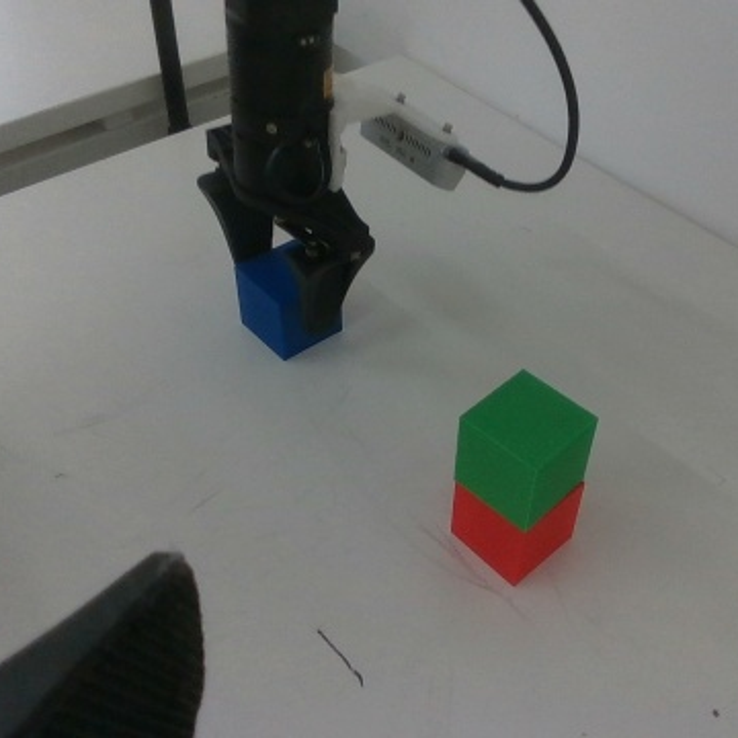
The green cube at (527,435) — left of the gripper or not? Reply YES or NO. NO
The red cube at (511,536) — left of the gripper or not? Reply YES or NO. NO
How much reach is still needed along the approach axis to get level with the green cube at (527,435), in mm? 316 millimeters
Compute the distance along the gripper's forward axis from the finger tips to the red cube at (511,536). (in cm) 32.9 centimeters
